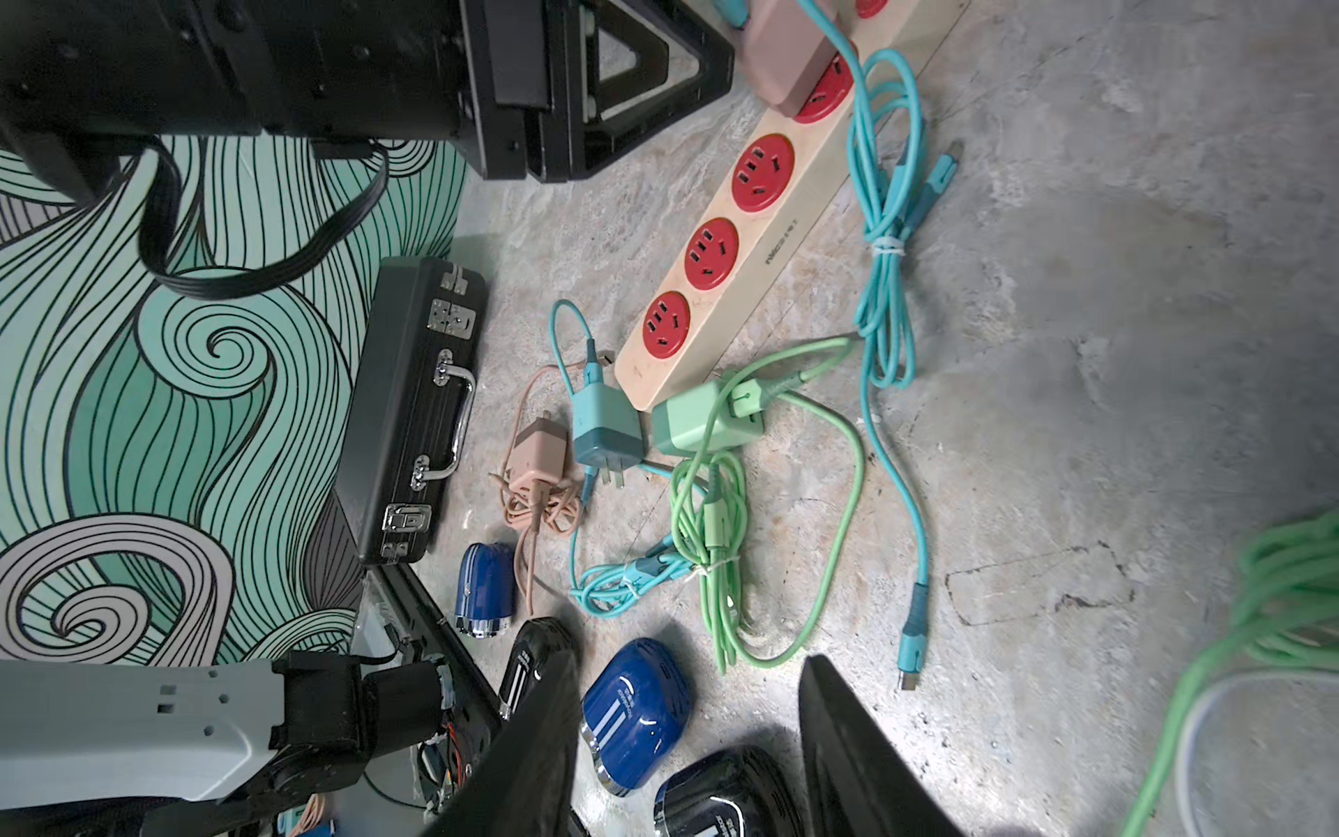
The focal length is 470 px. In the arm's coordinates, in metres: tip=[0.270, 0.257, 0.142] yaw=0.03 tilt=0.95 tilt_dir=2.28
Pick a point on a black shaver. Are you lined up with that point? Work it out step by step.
Black shaver: pixel (724, 797)
Where the gripper would land if lowered straight down: (903, 605)
Gap right in the picture ≈ -0.073 m
Gap up in the picture ≈ -0.079 m
Picture right, in the arm's axes = (cos(yaw), sin(yaw)) = (cos(0.03), sin(0.03)) = (1.000, 0.030)
Picture up, in the arm's axes = (-sin(yaw), cos(yaw)) = (-0.030, 1.000)
Move = gap right × picture right + gap up × picture up = -0.073 × (1.000, 0.030) + (-0.079) × (-0.030, 1.000) = (-0.071, -0.081) m
New position = tip + move = (0.270, 0.257) + (-0.071, -0.081) = (0.199, 0.176) m
Distance to move = √((-0.071)² + (-0.081)²) = 0.108 m
Lined up (within 0.02 m)? 0.108 ≥ 0.02, so no
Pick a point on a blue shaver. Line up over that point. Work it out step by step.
Blue shaver: pixel (638, 714)
Where the gripper would land if lowered straight down: (903, 605)
Gap right in the picture ≈ -0.132 m
Gap up in the picture ≈ -0.061 m
Picture right, in the arm's axes = (cos(yaw), sin(yaw)) = (cos(0.03), sin(0.03)) = (1.000, 0.030)
Picture up, in the arm's axes = (-sin(yaw), cos(yaw)) = (-0.030, 1.000)
Move = gap right × picture right + gap up × picture up = -0.132 × (1.000, 0.030) + (-0.061) × (-0.030, 1.000) = (-0.130, -0.065) m
New position = tip + move = (0.270, 0.257) + (-0.130, -0.065) = (0.140, 0.192) m
Distance to move = √((-0.130)² + (-0.065)²) = 0.145 m
Lined up to begin with (within 0.02 m)? 0.145 ≥ 0.02, so no
